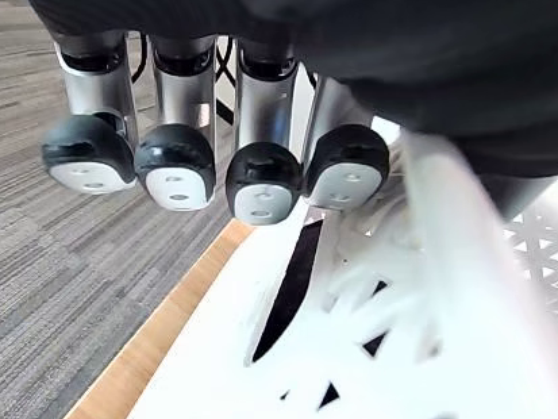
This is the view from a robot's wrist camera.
the spot at x=52, y=245 depth: 84.7 centimeters.
farther from camera (the spot at x=316, y=303 vs the spot at x=416, y=198): The spot at x=316, y=303.
camera-to-spot at x=187, y=75 distance: 10.7 centimeters.
